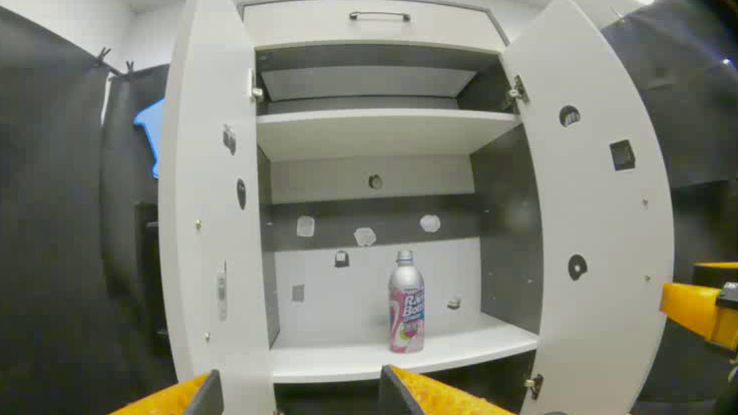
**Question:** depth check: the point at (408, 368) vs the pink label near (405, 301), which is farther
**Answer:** pink label near (405, 301)

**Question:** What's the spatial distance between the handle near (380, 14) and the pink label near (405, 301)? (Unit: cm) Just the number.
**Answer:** 57.0

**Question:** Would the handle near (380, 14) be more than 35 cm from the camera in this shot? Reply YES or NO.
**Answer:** YES

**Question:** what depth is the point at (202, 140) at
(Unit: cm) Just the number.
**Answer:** 22.0

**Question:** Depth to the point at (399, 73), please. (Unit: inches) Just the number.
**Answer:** 23.8

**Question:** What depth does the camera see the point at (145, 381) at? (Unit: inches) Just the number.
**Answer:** 28.9

